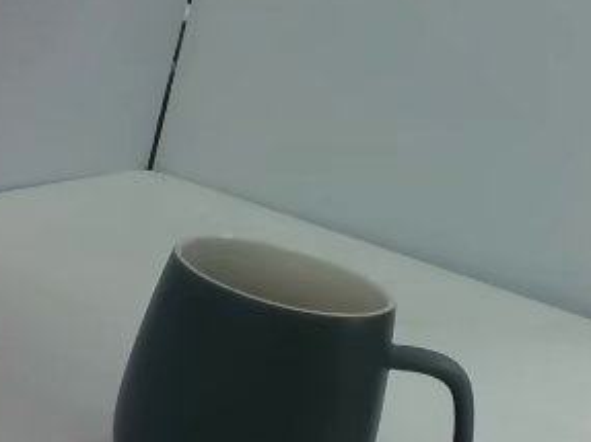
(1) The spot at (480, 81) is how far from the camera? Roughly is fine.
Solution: 35 inches, roughly.
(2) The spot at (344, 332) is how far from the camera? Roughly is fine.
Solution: 17 inches, roughly.
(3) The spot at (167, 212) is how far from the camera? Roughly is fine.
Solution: 34 inches, roughly.
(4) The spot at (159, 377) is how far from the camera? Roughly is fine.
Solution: 17 inches, roughly.
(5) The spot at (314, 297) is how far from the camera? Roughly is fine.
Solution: 19 inches, roughly.
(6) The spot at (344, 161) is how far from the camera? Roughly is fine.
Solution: 37 inches, roughly.
